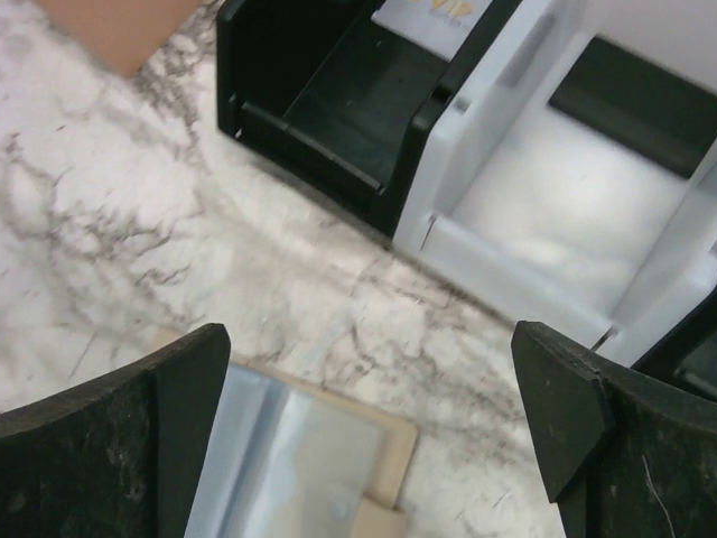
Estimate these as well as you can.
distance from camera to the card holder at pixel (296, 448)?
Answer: 25.8 cm
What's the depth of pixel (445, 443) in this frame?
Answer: 24.4 cm
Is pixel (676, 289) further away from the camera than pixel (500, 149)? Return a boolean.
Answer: false
